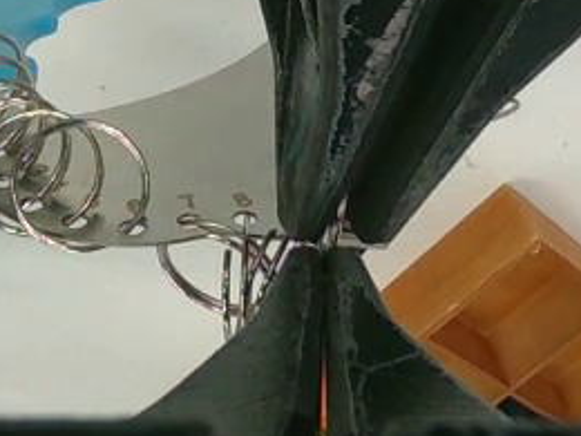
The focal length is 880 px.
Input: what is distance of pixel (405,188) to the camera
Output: Around 12.7 cm.
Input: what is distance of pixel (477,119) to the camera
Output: Around 11.5 cm.
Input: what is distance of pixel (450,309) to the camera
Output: Around 48.1 cm.
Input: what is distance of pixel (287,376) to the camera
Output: Around 9.1 cm.
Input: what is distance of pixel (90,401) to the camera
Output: Around 55.0 cm.
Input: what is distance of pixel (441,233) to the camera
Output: Around 51.4 cm.
